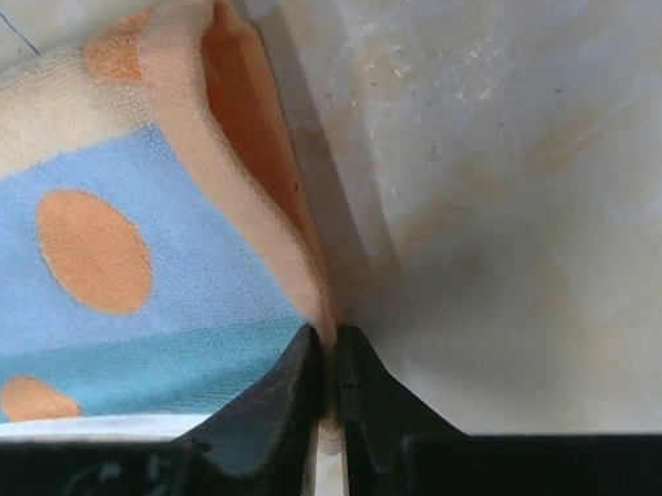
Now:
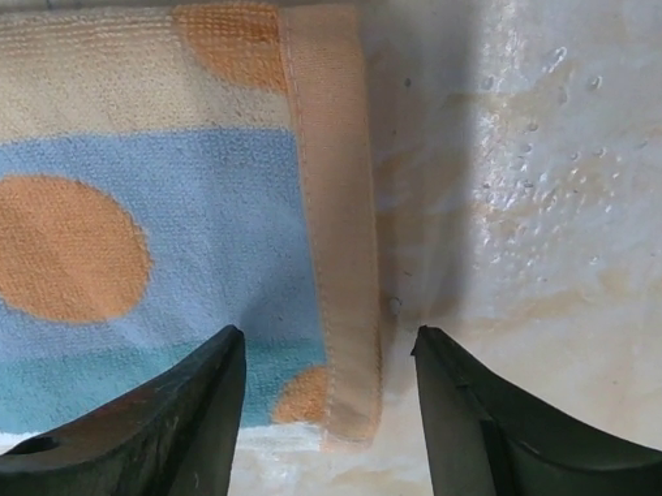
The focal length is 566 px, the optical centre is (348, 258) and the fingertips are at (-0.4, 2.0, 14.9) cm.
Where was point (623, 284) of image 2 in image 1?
[488, 172]
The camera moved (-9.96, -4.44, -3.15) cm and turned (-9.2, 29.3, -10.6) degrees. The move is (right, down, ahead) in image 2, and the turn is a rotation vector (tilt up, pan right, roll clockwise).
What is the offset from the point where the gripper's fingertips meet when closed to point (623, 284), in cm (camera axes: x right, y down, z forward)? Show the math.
Match in image 1: (488, 172)
Lens distortion: small
Without the rotation = (488, 172) rotated by (9.2, -29.3, 10.6) degrees = (216, 75)
Parallax in x = 216 - 623 = -407 px
Pixels from centre = 216 - 348 = -132 px
Depth = (focal length * move right - pixels from centre * move ahead) / parallax = (566 * (-9.96) - (-132) * (-3.15)) / (-407) = (-5637.36 - 415.8) / (-407) = -6053.16 / (-407) = 14.9 cm
Right of the camera = (x - centre x) * depth / focal length = (623 - 348) * 14.9 / 566 = 7.2 cm
Down from the camera = (y - centre y) * depth / focal length = (284 - 258) * 14.9 / 566 = 0.7 cm
From the fingertips = (right, down, depth) - fingertips = (7.2, 0.7, 14.9) - (-0.4, 2.0, 14.9) = (7.6, -1.3, 0.0) cm
Is that point where the fingertips would close? no
